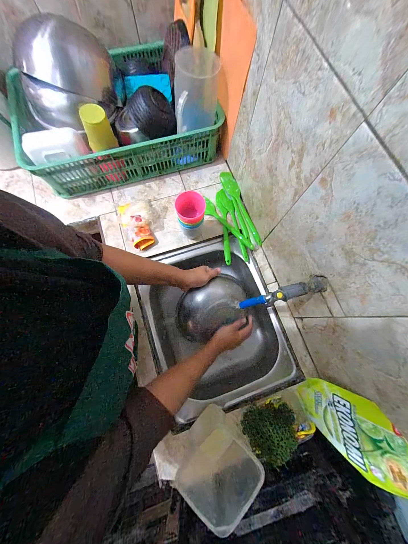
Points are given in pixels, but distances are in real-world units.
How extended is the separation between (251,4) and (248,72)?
9.1 cm

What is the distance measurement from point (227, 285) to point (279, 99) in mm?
414

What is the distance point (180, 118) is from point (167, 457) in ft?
3.003

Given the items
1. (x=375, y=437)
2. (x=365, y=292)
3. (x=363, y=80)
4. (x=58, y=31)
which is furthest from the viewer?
(x=58, y=31)

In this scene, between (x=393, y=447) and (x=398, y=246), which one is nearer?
(x=398, y=246)

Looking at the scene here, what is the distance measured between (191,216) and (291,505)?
0.856 meters

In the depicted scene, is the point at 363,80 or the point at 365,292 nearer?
the point at 363,80

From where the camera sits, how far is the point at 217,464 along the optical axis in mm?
455

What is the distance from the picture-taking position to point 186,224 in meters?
0.497

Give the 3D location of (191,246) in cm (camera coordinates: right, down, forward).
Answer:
(-4.2, -8.6, 62.4)

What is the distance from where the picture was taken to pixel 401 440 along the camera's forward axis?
0.317 metres

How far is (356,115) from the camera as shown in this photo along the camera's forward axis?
23.8 cm

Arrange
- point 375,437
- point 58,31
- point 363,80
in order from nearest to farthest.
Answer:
point 363,80 → point 375,437 → point 58,31

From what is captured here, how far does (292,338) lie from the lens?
1.842 feet

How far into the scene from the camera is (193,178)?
0.665m

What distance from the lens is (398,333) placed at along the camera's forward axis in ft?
0.896

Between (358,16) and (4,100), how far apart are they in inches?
33.35

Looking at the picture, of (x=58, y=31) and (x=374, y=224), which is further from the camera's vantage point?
(x=58, y=31)

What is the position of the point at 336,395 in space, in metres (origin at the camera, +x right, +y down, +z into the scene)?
(0.302, 0.281, 0.421)

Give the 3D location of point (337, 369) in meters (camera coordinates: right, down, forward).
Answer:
(0.315, 0.231, 0.438)

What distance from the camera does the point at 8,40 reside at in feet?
1.711

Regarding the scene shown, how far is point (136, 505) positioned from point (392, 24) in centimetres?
90.6

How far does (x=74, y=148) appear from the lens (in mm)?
513
